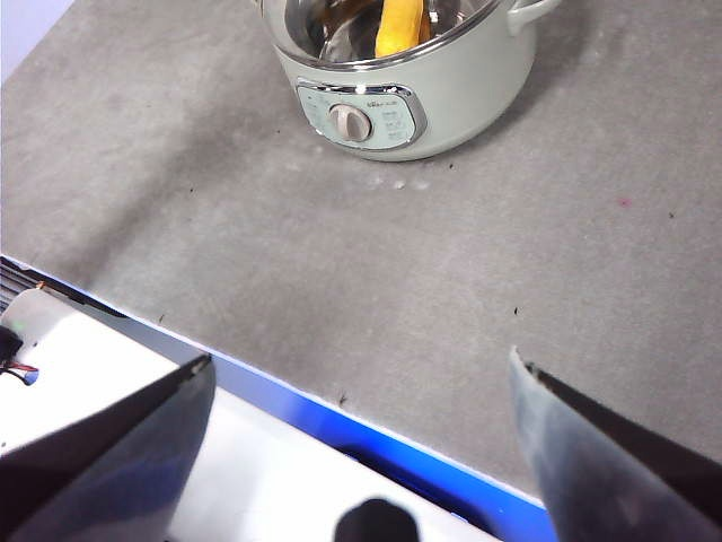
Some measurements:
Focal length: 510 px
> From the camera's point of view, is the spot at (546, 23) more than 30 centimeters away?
Yes.
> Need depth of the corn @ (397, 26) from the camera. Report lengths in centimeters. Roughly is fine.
50 centimeters.
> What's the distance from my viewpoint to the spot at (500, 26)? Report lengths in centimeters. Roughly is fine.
41 centimeters.
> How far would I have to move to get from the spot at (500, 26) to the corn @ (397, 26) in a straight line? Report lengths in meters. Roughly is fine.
0.13 meters.
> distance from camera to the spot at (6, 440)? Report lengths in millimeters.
506 millimeters.
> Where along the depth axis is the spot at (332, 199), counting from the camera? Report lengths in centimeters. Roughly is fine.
53 centimeters.
